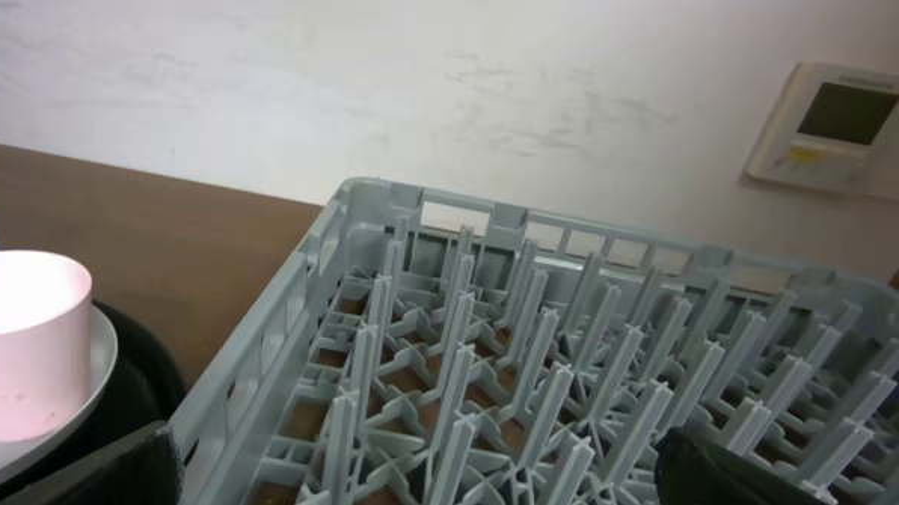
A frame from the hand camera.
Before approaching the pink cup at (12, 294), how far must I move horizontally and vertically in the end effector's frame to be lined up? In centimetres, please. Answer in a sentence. Aligning the claw with the pink cup at (12, 294) in the end effector's frame takes 22.9 cm to the left and 5.7 cm down.
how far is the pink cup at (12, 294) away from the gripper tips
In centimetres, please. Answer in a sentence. The straight-line distance between the gripper tips and the pink cup is 29.3 cm.
